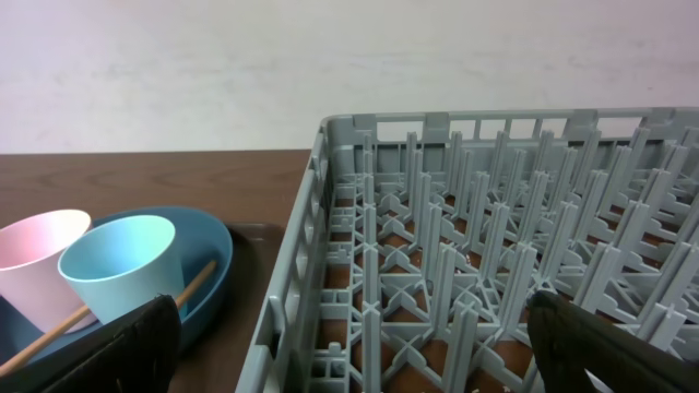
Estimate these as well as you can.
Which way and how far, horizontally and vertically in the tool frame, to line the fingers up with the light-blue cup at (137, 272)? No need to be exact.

left 6 inches, down 3 inches

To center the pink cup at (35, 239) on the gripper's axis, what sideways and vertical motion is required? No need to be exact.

left 10 inches, down 3 inches

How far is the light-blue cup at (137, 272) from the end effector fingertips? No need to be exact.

8 inches

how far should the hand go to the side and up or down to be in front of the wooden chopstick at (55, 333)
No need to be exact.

left 8 inches, down 5 inches

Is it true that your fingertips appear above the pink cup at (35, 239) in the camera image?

no

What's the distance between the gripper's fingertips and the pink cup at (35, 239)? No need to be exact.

13 inches

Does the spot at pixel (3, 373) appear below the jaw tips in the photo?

yes

